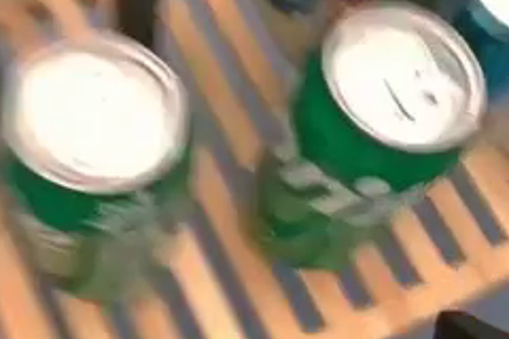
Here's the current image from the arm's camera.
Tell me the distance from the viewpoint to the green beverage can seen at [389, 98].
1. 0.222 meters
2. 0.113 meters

1

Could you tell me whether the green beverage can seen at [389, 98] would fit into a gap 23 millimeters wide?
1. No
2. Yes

1

